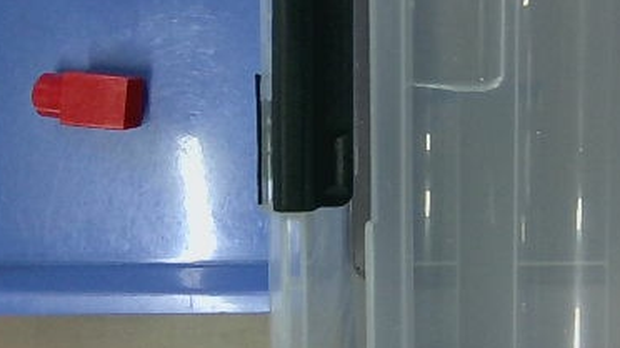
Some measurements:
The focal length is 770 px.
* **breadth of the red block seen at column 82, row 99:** 30 millimeters
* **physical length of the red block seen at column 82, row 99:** 63 millimeters
